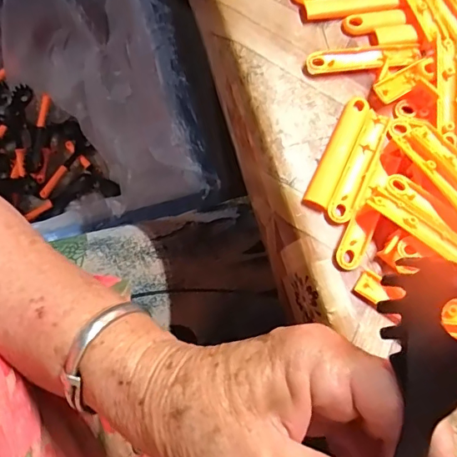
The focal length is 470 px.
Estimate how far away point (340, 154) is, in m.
0.273
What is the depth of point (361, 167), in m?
0.270
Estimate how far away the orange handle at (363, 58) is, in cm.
29.3
